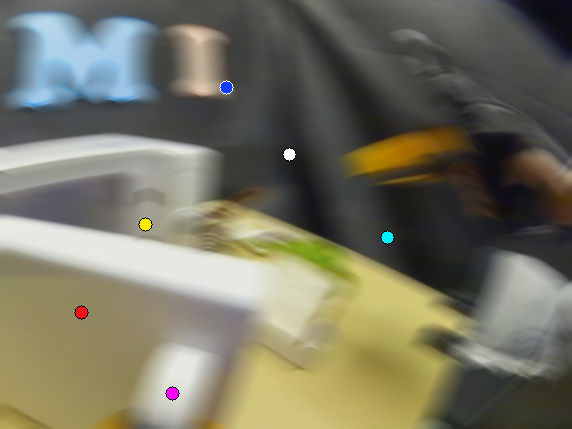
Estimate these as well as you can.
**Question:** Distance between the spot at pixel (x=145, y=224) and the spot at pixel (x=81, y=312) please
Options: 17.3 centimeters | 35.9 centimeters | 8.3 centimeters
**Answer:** 35.9 centimeters

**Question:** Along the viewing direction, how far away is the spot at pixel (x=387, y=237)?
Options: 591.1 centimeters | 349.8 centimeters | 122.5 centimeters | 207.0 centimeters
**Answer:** 122.5 centimeters

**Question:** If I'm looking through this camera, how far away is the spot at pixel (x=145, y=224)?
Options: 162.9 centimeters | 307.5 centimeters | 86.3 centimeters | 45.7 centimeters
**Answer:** 45.7 centimeters

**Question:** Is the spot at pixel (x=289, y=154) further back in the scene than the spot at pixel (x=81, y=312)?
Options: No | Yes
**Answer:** Yes

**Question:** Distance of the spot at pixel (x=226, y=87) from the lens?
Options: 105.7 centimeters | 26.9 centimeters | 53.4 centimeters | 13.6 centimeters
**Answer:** 105.7 centimeters

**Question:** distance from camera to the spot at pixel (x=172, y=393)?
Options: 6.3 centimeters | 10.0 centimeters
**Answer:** 10.0 centimeters

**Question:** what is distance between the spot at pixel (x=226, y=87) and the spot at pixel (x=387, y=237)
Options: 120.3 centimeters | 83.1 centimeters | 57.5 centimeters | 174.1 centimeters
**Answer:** 83.1 centimeters

